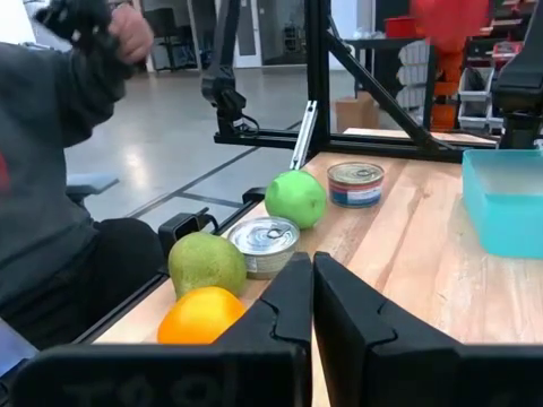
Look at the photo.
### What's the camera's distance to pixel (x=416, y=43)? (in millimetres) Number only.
2462

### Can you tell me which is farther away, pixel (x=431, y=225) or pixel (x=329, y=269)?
pixel (x=431, y=225)

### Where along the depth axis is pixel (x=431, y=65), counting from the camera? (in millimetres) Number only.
2416

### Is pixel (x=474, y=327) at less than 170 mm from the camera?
no

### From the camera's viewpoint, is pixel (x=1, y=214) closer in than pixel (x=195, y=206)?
yes

